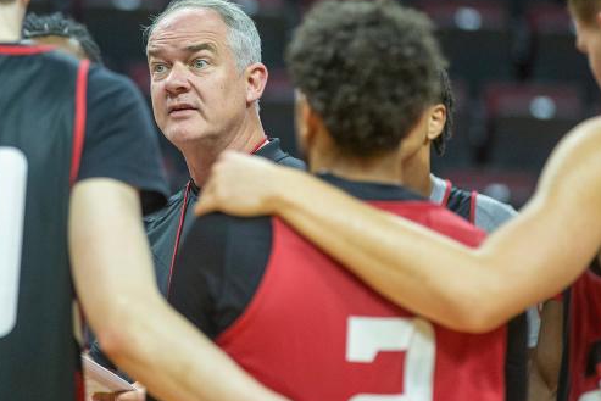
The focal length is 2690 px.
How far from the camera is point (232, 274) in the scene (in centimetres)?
450

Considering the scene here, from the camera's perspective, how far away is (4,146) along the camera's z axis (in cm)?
454

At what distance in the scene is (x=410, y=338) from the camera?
4520mm

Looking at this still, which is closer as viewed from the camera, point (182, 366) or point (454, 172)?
point (182, 366)

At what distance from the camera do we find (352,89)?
4495 mm

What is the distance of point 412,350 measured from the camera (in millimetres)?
4524

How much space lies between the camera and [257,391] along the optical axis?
4.34 meters

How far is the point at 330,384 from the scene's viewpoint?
4458mm

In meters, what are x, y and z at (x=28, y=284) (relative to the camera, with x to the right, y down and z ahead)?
(-0.46, 0.14, 4.53)

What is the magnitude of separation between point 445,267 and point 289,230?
29cm

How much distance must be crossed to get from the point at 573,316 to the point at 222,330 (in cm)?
84

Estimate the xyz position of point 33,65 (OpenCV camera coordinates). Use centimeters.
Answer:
(-47, -24, 468)

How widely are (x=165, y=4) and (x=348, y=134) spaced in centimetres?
1211

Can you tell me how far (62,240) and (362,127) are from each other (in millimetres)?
542

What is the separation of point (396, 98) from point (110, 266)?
567 millimetres

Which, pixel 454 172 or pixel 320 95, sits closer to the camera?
pixel 320 95

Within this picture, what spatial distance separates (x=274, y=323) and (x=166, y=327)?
0.72ft

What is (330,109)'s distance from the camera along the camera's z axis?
454 cm

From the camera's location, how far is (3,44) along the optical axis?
470 cm

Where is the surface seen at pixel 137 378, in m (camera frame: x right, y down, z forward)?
(-0.28, 0.30, 4.57)

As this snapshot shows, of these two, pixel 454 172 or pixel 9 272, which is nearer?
pixel 9 272
